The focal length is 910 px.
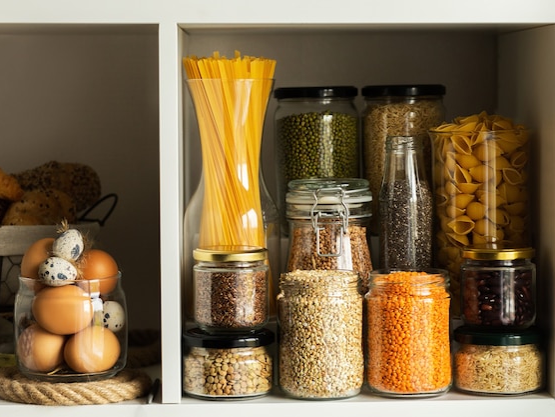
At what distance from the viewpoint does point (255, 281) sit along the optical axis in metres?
1.26

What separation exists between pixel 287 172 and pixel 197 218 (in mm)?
168

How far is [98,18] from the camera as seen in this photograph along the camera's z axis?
3.97ft

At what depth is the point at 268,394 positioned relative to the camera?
1280 mm

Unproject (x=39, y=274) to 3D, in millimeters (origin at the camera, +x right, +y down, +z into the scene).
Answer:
(-327, 90, 1249)

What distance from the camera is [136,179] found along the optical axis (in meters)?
1.62

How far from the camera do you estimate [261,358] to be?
1.26 m

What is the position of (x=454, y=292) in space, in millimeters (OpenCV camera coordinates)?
(265, 126, 1364)

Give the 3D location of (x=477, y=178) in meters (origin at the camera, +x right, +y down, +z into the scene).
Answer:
(0.29, -0.04, 1.32)

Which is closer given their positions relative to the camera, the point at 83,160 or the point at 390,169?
the point at 390,169

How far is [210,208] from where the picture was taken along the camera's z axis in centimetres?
132

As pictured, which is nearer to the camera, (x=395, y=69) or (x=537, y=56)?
(x=537, y=56)

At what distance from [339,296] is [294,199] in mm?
174

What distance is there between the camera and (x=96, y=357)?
126cm

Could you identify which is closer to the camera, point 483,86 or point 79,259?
point 79,259

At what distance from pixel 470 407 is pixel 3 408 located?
63 cm

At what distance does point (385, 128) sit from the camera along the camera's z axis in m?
1.39

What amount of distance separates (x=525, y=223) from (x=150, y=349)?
0.62 meters

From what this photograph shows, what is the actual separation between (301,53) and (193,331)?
1.81ft

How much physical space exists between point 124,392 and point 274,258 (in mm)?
300

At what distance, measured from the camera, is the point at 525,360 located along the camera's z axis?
4.15ft
